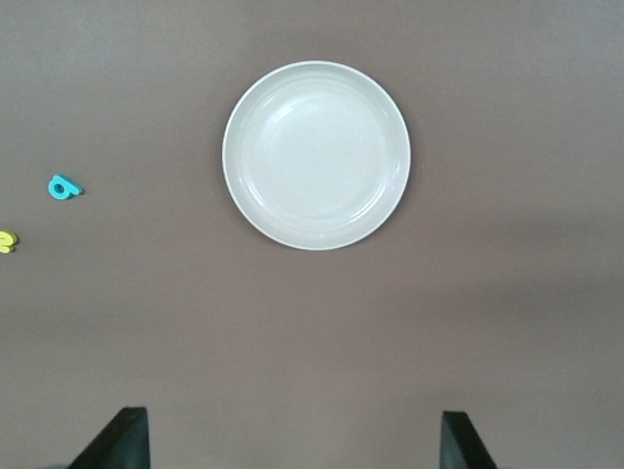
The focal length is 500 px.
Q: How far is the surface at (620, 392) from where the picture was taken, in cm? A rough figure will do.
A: 60 cm
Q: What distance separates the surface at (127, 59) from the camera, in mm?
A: 533 mm
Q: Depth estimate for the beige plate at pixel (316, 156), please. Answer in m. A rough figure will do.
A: 0.55 m
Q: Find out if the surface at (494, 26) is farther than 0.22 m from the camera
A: yes
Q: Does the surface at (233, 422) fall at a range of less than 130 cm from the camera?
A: yes
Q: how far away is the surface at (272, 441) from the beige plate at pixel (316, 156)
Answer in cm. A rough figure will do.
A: 37 cm
